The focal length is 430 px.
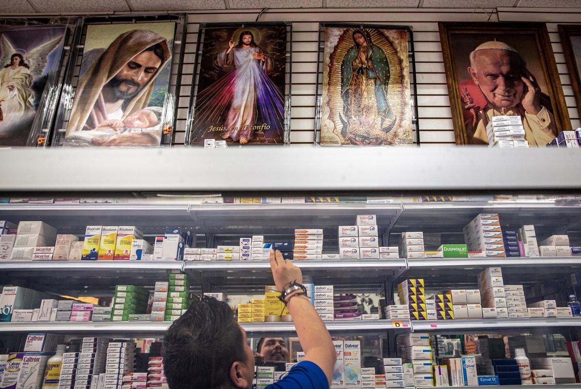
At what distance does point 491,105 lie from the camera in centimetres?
394

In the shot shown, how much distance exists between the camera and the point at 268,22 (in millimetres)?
4238

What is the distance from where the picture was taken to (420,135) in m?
3.96

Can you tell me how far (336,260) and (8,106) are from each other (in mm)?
4070

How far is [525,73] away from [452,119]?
0.86m

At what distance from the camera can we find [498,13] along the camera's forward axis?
170 inches

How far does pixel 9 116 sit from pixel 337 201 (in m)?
4.15

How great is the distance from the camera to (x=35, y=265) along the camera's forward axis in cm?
90

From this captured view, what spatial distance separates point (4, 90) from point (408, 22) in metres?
3.98

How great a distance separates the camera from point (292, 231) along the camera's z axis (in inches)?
33.4

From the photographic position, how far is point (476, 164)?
27.3 inches

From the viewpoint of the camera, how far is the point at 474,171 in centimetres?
69

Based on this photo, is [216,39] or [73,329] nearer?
[73,329]

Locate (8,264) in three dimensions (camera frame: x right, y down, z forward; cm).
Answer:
(-53, 13, 80)

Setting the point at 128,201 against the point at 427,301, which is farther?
the point at 427,301

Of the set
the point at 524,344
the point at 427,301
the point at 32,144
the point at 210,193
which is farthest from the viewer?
the point at 32,144

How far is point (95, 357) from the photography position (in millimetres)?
802

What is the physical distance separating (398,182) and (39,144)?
3908mm

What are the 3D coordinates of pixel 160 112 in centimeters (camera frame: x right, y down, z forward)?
(-118, -74, 387)

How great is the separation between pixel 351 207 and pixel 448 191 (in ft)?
0.58

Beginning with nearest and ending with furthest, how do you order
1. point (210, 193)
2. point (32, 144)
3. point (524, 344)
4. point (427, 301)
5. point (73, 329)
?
point (210, 193), point (73, 329), point (524, 344), point (427, 301), point (32, 144)

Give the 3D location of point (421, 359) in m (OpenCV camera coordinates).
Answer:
(0.41, 0.51, 1.32)

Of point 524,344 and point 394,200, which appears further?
point 524,344
